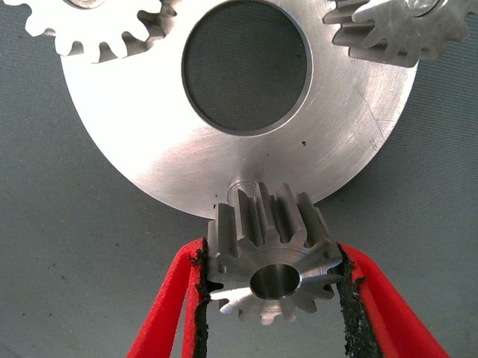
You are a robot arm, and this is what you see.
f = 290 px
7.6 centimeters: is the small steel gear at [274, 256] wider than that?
Nope.

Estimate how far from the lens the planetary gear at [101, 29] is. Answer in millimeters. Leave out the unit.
76

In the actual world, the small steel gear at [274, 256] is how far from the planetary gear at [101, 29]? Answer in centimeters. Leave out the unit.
8

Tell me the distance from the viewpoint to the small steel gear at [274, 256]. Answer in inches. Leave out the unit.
3

